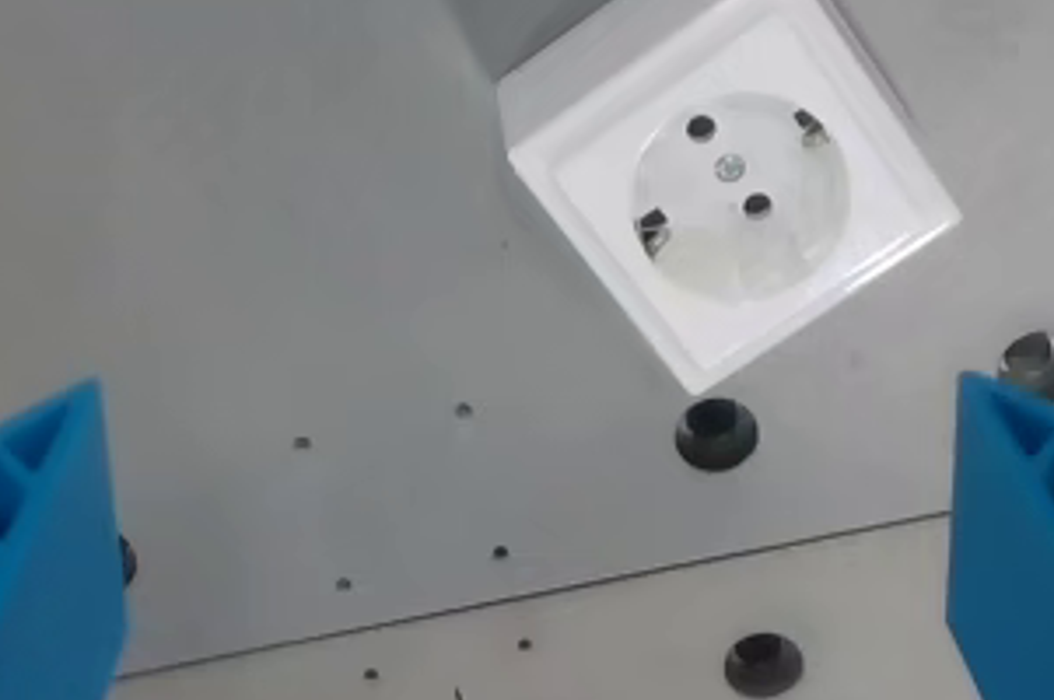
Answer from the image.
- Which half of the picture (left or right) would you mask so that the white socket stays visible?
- left
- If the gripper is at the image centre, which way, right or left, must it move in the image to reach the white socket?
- right
